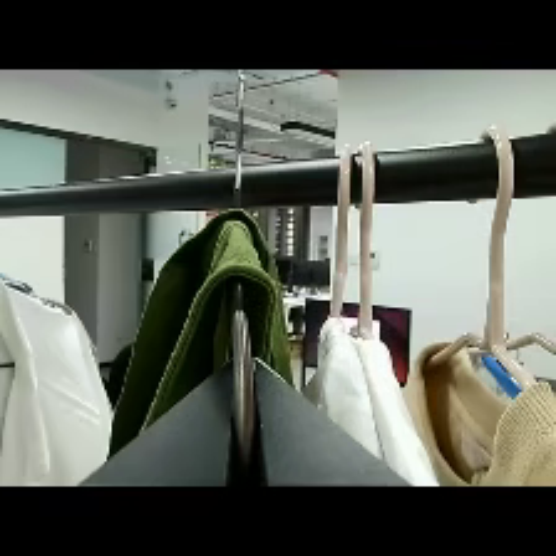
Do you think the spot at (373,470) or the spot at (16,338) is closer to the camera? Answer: In this photo, of the spot at (373,470) and the spot at (16,338), the one closer to the camera is the spot at (373,470).
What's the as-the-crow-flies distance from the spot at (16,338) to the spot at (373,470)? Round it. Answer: Measured in 3D, the distance from the spot at (16,338) to the spot at (373,470) is 26 inches.
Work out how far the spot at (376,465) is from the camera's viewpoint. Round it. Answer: The distance from the camera to the spot at (376,465) comes out to 6 inches.
